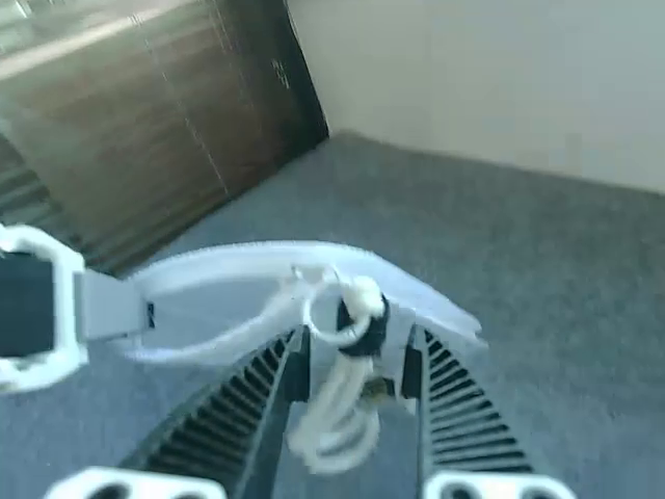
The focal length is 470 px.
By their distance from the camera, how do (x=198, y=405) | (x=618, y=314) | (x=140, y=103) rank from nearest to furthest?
(x=198, y=405), (x=618, y=314), (x=140, y=103)

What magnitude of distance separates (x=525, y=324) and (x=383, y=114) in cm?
36.3

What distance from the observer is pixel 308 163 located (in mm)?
699

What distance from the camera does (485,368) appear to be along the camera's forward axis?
336 millimetres

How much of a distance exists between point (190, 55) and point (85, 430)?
422 millimetres

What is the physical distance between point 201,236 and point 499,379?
431mm

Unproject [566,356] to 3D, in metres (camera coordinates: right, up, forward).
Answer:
(0.154, -0.073, 0.325)

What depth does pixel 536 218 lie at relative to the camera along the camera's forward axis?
451 mm

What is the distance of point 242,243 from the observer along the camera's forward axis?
576mm

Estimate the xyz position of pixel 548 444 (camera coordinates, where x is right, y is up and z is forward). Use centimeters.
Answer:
(12.2, -11.6, 28.1)

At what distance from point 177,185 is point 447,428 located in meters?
0.61

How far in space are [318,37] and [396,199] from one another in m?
0.23

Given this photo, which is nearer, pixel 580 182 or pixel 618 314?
pixel 618 314

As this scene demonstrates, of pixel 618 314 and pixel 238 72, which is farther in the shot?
pixel 238 72

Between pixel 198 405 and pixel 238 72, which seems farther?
pixel 238 72

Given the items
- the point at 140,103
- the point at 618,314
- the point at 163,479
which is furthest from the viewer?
the point at 140,103

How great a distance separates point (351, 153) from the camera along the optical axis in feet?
2.24

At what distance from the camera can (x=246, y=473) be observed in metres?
0.08

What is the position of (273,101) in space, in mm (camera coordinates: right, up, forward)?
(-97, 205, 646)

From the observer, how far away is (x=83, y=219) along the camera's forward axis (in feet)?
1.97

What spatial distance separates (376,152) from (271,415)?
593 millimetres

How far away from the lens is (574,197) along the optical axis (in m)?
0.46

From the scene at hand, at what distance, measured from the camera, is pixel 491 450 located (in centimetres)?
8.3
